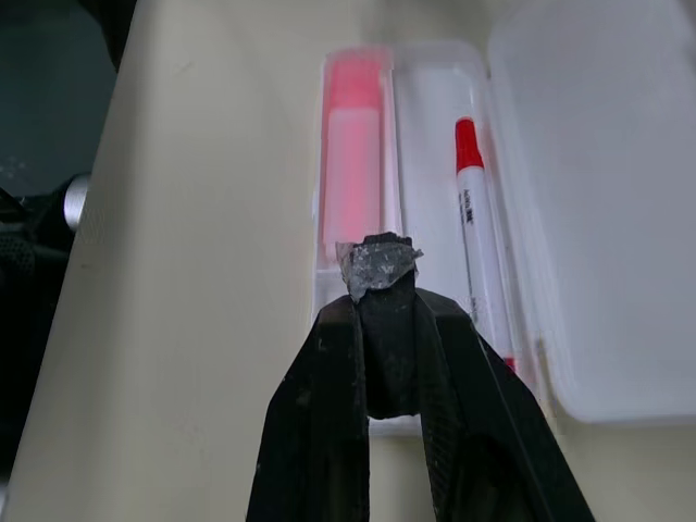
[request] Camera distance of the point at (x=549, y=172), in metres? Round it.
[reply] About 0.18 m.
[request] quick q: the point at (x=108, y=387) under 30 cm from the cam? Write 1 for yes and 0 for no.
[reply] 1
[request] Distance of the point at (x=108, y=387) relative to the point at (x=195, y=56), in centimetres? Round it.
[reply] Roughly 19 cm in a straight line.
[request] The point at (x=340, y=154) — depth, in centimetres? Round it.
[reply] 21 cm.
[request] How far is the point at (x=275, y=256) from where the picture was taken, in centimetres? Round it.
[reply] It's roughly 20 cm from the lens.
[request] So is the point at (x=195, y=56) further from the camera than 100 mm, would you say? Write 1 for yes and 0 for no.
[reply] 1
